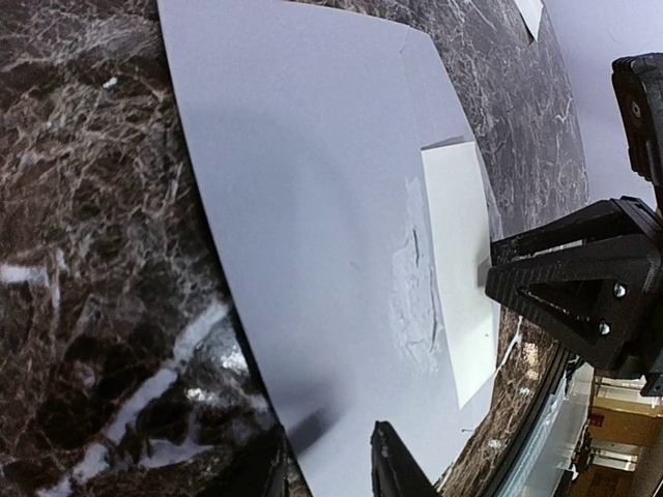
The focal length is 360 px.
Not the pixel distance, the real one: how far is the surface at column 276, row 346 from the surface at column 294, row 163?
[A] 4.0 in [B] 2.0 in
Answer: [B] 2.0 in
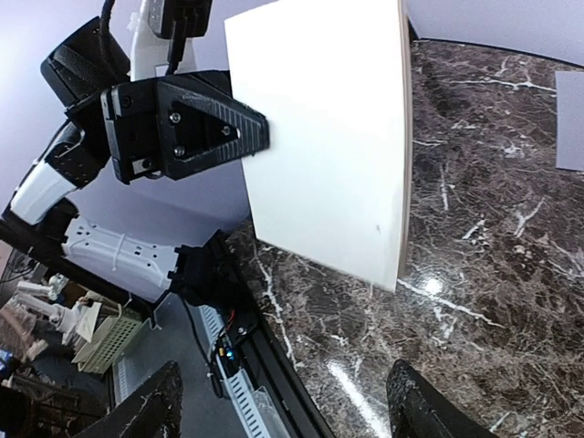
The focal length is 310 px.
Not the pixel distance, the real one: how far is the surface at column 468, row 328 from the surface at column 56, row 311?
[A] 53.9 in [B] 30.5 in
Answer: [A] 53.9 in
